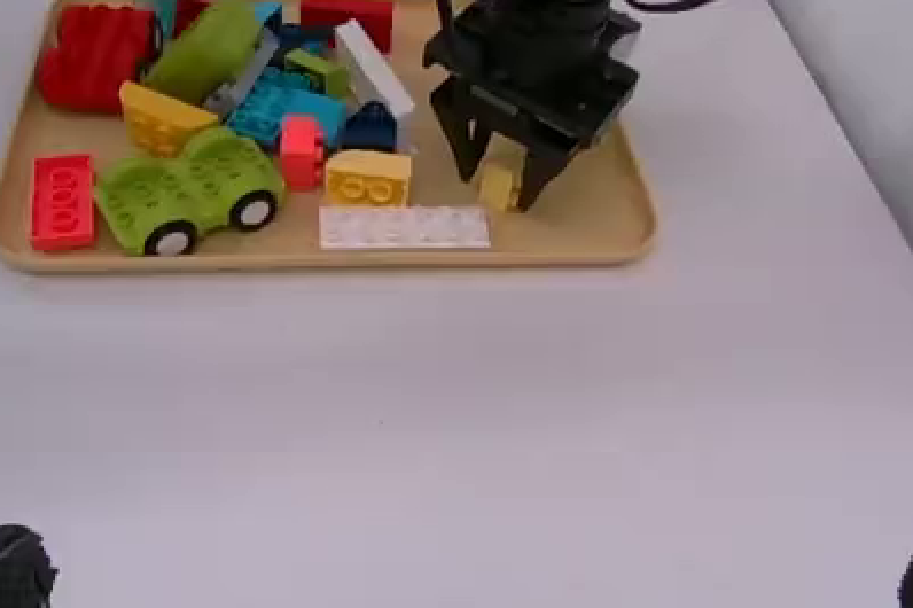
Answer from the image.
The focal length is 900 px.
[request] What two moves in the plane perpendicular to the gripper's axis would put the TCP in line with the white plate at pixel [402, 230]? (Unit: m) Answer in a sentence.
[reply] Aligning the claw with the white plate at pixel [402, 230] in the gripper's own frame takes 0.045 meters to the left and 0.144 meters down.
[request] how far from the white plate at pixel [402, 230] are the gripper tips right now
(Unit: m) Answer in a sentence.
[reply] Measured at the fingertips, my distance to the white plate at pixel [402, 230] is 0.420 meters.
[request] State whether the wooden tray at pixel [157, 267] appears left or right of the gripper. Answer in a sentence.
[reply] Aligning the TCP with the wooden tray at pixel [157, 267] requires a shift to the left.
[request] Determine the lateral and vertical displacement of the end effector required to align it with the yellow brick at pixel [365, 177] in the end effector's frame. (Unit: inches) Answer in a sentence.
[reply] To center the yellow brick at pixel [365, 177] on the tool axis, the gripper moves 2.6 inches to the left and 4.7 inches down.
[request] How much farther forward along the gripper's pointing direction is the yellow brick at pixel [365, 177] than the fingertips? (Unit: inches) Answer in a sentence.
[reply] The approach-axis offset between the TCP and the yellow brick at pixel [365, 177] is 16.2 inches.
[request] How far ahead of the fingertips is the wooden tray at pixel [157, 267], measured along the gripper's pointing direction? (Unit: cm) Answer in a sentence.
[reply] In the pointing direction, the distance still to close between the jaws and the wooden tray at pixel [157, 267] is 35.0 centimeters.
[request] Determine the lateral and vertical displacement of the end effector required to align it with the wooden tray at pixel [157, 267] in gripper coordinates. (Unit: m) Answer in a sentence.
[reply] The alignment correction needed for the wooden tray at pixel [157, 267] in the gripper's frame is 0.171 meters to the left and 0.146 meters down.
